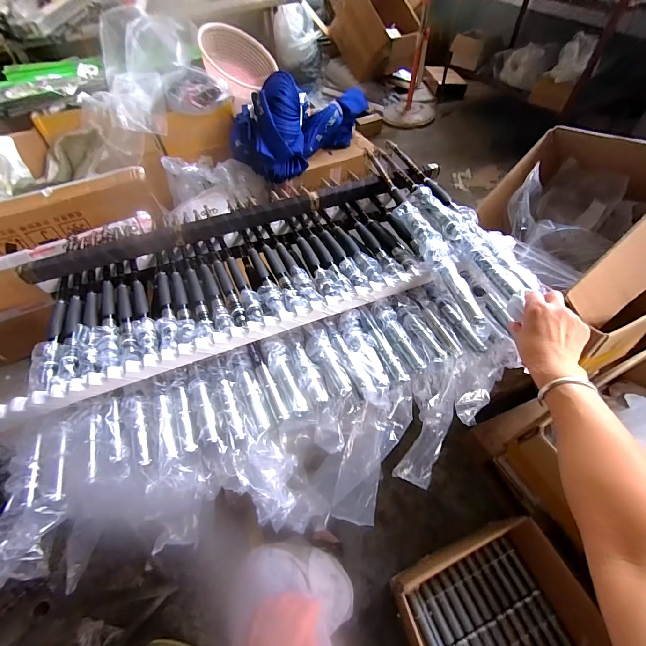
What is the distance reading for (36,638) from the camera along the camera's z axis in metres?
0.766

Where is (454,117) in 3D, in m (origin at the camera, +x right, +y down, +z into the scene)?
(0.878, -1.371, 2.111)

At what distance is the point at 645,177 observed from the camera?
0.619 meters

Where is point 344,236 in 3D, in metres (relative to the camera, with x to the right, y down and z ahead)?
(0.048, -0.193, 0.707)

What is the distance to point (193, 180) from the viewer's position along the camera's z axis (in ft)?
4.914

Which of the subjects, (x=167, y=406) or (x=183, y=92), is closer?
(x=167, y=406)

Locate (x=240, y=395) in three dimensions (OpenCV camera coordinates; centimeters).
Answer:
(-13.2, 11.6, 50.6)

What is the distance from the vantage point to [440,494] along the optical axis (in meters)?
0.964

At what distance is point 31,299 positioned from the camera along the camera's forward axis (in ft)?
3.740

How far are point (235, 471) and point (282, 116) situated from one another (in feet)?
4.440

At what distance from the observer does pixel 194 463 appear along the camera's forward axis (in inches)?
18.11

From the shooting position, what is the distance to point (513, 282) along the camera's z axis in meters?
0.524

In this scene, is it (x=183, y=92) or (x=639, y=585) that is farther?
(x=183, y=92)

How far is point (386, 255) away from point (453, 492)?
76.2 cm

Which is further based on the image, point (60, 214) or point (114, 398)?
point (60, 214)

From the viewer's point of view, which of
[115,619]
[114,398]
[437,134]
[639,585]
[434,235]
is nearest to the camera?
[639,585]

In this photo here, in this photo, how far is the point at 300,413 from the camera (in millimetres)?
488

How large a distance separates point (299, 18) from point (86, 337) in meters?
2.373

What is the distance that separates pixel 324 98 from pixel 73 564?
2.660m

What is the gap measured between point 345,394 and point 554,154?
0.758 m

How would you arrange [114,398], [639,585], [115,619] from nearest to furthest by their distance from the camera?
[639,585]
[114,398]
[115,619]

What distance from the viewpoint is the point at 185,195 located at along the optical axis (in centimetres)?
155.2

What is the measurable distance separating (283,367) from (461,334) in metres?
0.312
